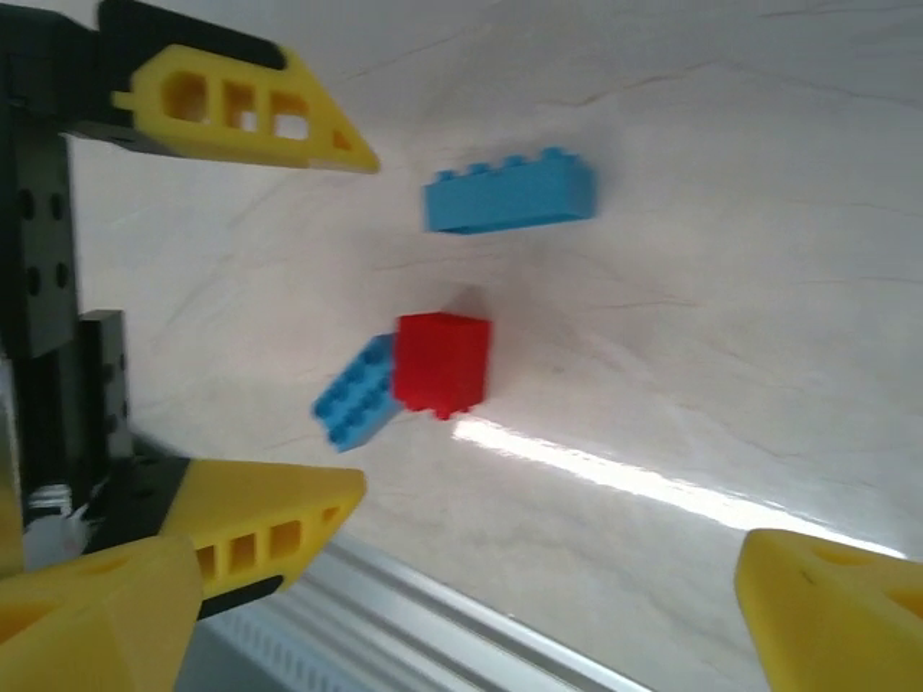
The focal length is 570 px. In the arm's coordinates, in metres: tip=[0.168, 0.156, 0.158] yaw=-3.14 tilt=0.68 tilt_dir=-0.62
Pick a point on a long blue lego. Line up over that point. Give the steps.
Long blue lego: pixel (524, 193)
Going straight down, the gripper lands at: (679, 409)
Gap right in the image ≈ -0.049 m
Gap up in the image ≈ 0.081 m
Image right, in the arm's axes = (cos(yaw), sin(yaw)) = (cos(-3.14), sin(-3.14)) = (-1.000, -0.002)
Image up, in the arm's axes = (-sin(yaw), cos(yaw)) = (0.002, -1.000)
Move = gap right × image right + gap up × image up = -0.049 × (-1.000, -0.002) + 0.081 × (0.002, -1.000) = (0.049, -0.081) m
Target = tip + move = (0.168, 0.156) + (0.049, -0.081) = (0.217, 0.075) m
Length of the move = √(0.049² + (-0.081)²) = 0.095 m
Lined up already (within 0.02 m)? 0.095 ≥ 0.02, so no
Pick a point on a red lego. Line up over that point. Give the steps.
Red lego: pixel (440, 346)
Going straight down, the gripper lands at: (679, 409)
Gap right in the image ≈ -0.090 m
Gap up in the image ≈ 0.023 m
Image right, in the arm's axes = (cos(yaw), sin(yaw)) = (cos(-3.14), sin(-3.14)) = (-1.000, -0.002)
Image up, in the arm's axes = (-sin(yaw), cos(yaw)) = (0.002, -1.000)
Move = gap right × image right + gap up × image up = -0.090 × (-1.000, -0.002) + 0.023 × (0.002, -1.000) = (0.090, -0.023) m
Target = tip + move = (0.168, 0.156) + (0.090, -0.023) = (0.258, 0.133) m
Length of the move = √(0.090² + (-0.023)²) = 0.093 m
Lined up already (within 0.02 m)? 0.093 ≥ 0.02, so no
